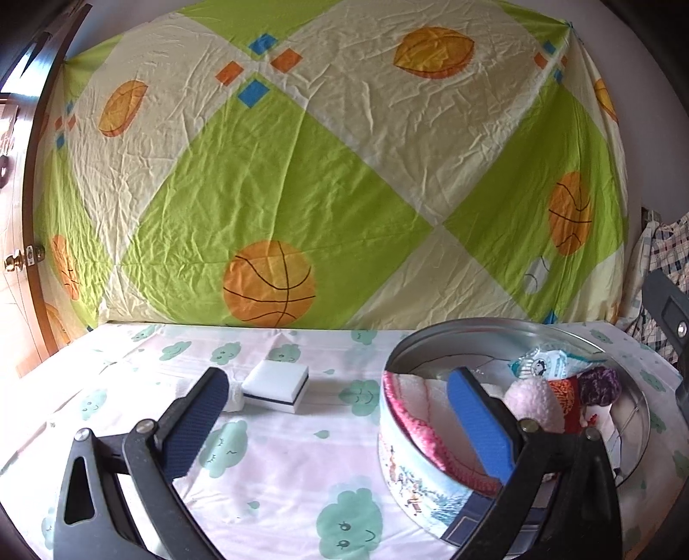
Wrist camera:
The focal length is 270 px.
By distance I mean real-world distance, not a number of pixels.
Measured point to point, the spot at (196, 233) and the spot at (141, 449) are 14.5 inches apart.
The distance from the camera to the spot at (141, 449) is 2.0 inches.
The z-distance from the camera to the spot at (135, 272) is 15.0 inches.
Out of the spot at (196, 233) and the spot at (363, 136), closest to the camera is the spot at (363, 136).
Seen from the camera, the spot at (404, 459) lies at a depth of 5.2 inches.
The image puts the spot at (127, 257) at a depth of 14.6 inches.
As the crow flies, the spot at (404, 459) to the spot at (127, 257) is 20.4 inches.
